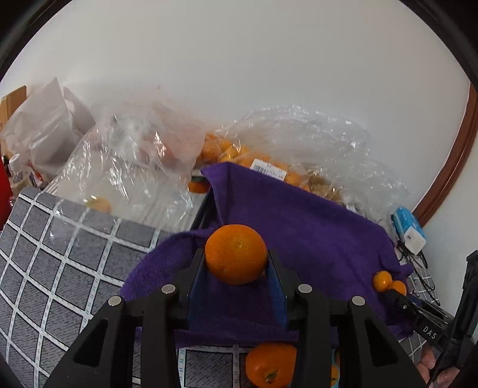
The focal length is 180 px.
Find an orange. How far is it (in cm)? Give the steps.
Location: (234, 251)
Edges: (205, 254), (266, 254)
Size in pixels = 266 - 205 = 61 px
True size ~ 3.8 cm
Distance from the camera = focal length * true size / size in pixels = 180 * 3.8 / 61 = 11.2 cm
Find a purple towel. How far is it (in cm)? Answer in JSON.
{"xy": [336, 251], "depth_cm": 23.5}
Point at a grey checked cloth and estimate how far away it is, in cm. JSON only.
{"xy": [85, 248], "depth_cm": 12.7}
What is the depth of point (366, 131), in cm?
31.6
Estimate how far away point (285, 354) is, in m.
0.09
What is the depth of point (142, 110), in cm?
20.7
